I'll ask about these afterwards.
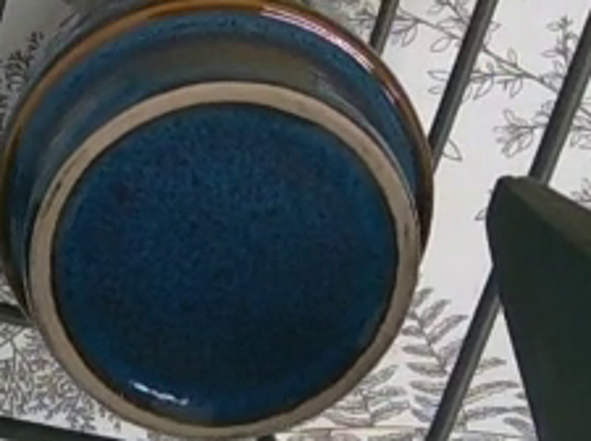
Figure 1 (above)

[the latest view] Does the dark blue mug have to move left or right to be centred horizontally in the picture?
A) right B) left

A) right

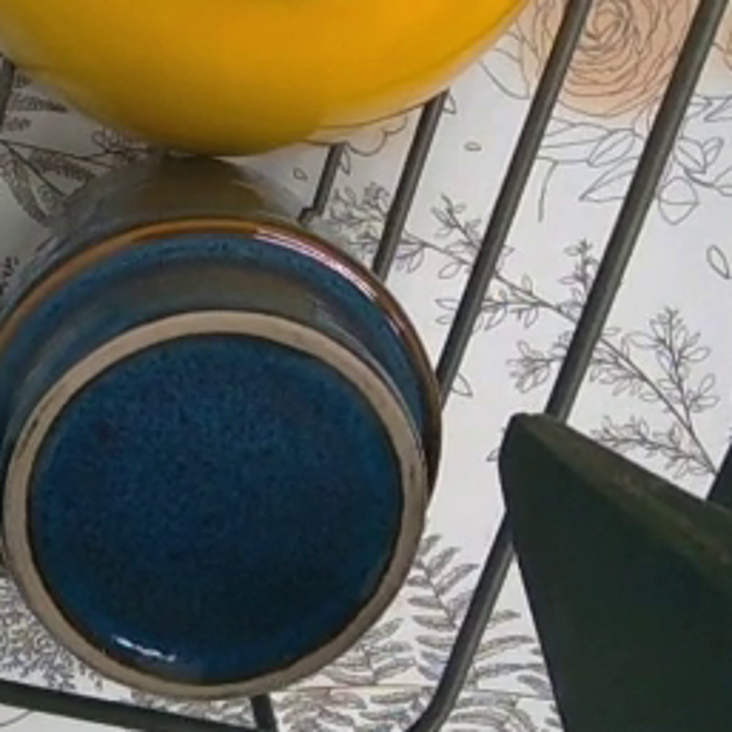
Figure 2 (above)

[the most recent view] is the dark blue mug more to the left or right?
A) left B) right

A) left

